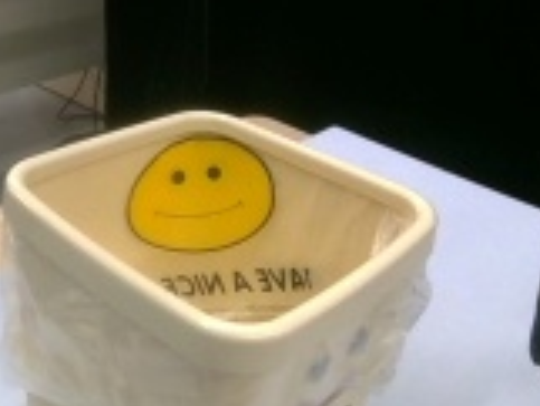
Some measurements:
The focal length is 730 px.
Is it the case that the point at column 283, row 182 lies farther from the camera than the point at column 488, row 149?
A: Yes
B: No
B: No
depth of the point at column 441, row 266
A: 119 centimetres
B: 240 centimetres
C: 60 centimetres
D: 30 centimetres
C: 60 centimetres
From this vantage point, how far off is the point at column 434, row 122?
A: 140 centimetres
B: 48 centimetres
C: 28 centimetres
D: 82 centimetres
A: 140 centimetres
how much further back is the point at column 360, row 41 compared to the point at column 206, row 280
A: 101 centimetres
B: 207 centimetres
A: 101 centimetres
